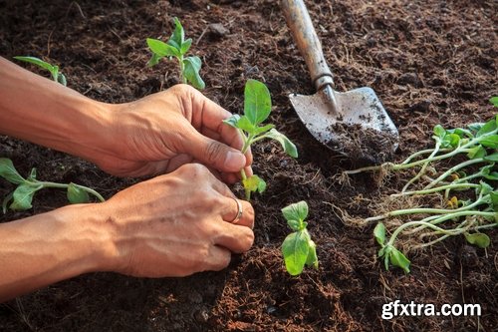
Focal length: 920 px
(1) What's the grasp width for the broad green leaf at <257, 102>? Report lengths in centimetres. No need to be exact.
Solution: 2
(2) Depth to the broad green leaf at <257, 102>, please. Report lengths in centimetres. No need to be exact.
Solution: 78
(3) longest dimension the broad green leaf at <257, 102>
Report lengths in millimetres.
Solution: 37
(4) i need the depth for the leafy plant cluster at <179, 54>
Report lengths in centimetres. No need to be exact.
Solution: 84
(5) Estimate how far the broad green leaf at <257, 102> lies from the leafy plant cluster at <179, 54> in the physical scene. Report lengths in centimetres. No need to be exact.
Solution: 11
